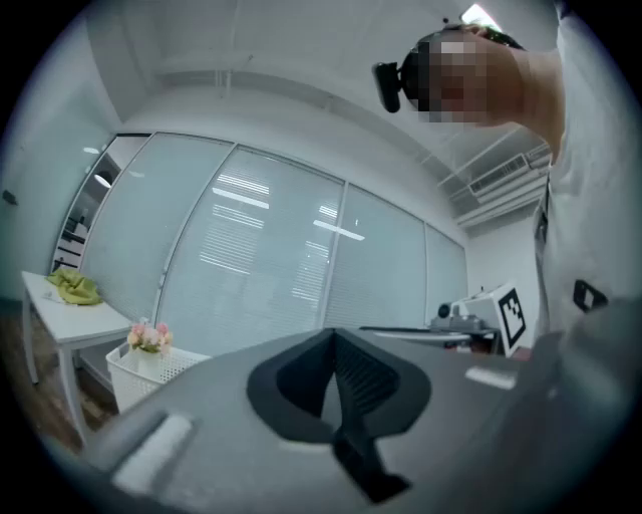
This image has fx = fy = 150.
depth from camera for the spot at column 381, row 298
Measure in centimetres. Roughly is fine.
123 cm.

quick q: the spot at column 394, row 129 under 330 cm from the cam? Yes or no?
Yes.

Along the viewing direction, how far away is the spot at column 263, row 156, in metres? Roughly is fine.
The camera is 1.17 m from the spot at column 263, row 156.

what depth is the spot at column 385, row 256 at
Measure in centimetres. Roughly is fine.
That's 134 cm.

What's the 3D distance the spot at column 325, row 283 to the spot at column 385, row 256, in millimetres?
Roughly 633 mm in a straight line.

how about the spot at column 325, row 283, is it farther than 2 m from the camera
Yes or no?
No.

